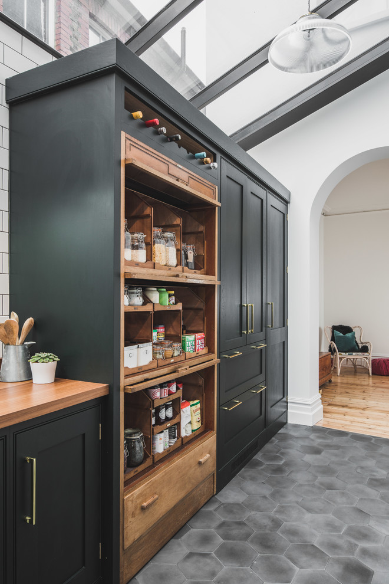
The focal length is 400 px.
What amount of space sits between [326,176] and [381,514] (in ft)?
9.73

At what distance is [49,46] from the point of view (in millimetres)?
2152

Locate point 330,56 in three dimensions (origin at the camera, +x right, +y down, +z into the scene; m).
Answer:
(0.89, -1.54, 2.60)

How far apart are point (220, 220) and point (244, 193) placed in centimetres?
55

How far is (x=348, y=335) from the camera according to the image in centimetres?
693

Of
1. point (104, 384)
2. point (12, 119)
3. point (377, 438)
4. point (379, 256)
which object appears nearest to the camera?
point (104, 384)

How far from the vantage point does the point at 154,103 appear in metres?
1.93

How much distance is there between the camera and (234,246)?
2.86m

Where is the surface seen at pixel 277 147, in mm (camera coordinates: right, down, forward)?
(879, -1525, 4199)

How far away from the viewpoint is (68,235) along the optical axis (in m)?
1.76

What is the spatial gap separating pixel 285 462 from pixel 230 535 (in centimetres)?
109

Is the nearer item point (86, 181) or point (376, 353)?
point (86, 181)

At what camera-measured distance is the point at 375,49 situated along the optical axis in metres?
3.43

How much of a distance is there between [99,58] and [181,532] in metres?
2.34

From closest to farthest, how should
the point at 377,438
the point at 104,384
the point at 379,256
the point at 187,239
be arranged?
1. the point at 104,384
2. the point at 187,239
3. the point at 377,438
4. the point at 379,256

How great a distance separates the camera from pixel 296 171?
13.6 ft

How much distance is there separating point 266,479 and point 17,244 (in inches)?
87.2

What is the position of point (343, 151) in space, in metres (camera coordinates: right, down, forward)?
(1.47, -1.38, 3.92)

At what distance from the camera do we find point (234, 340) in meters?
2.84

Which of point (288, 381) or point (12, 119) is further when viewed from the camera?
point (288, 381)

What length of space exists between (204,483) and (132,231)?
1560 mm

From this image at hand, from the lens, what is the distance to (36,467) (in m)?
1.37

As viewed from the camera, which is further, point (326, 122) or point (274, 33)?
point (326, 122)
